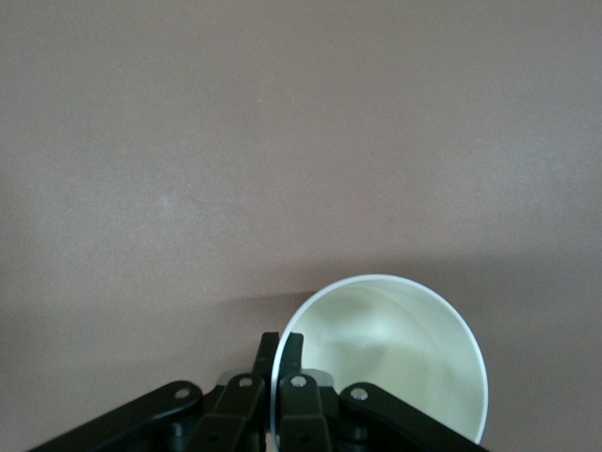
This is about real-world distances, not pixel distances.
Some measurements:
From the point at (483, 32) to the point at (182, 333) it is 257 millimetres.
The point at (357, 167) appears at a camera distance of 217 millimetres.
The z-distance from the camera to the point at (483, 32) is 224 millimetres.
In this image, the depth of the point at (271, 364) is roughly 133 millimetres.
